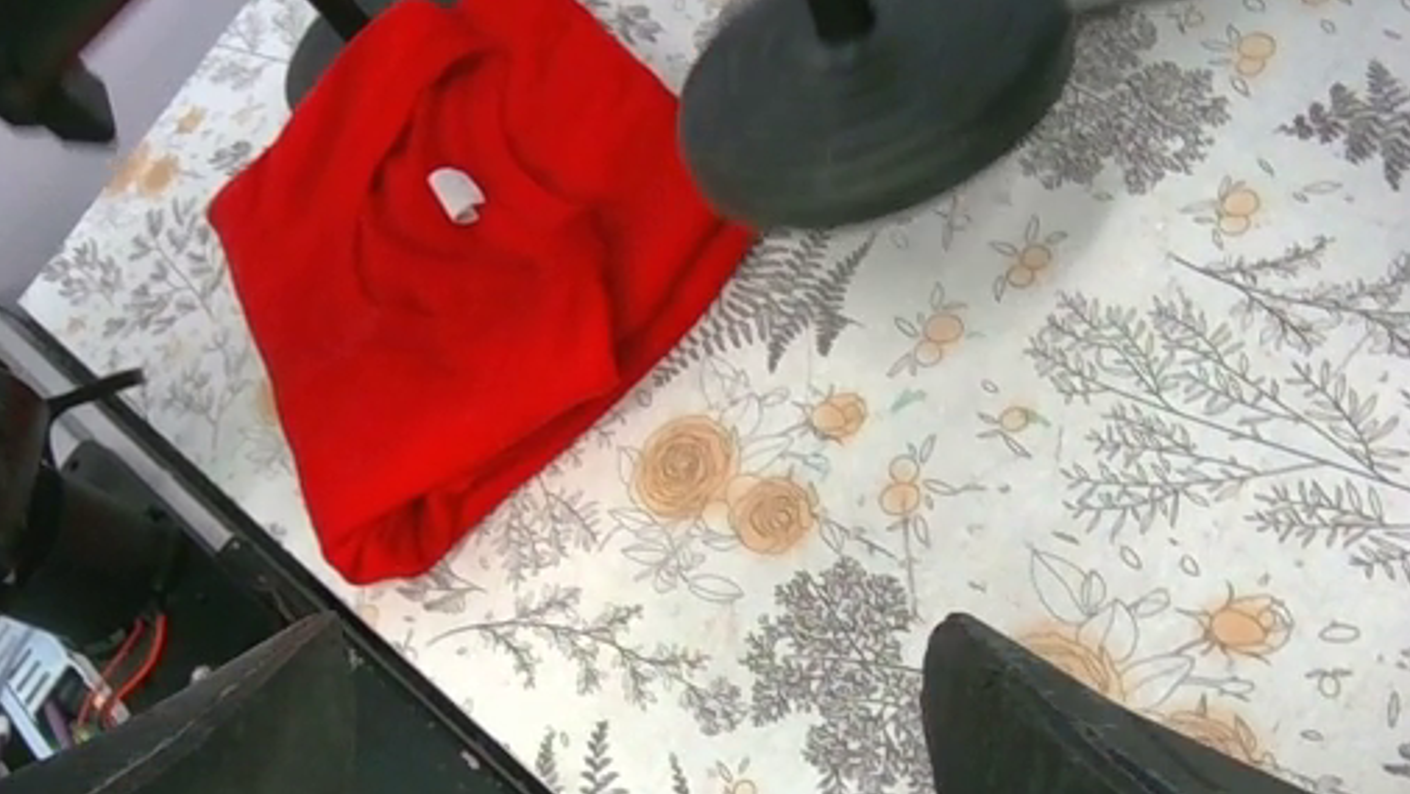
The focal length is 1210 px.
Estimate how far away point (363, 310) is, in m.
0.498
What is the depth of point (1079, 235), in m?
0.383
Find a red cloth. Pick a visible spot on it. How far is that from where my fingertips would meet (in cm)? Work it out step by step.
Where the fingertips would meet: at (634, 644), depth ~ 14.9 cm
Red cloth: at (452, 341), depth ~ 45.5 cm
Ahead = object depth - fingertip depth = 45.5 - 14.9 = 30.6 cm
Right of the fingertips ~ -7.0 cm
Down from the fingertips ~ -7.6 cm
Straight-line distance = sqrt(ahead**2 + right**2 + down**2) = sqrt(30.6**2 + (-7.0)**2 + (-7.6)**2) = 32.3 cm
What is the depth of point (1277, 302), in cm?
34.5
